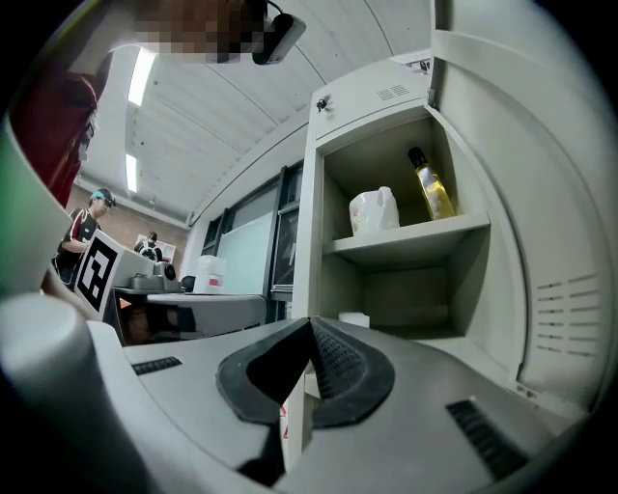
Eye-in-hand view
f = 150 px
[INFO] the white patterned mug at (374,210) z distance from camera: 0.242 metres
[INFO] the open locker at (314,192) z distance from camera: 0.254 metres
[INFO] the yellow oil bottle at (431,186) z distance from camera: 0.213 metres
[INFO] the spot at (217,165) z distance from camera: 2.025 metres
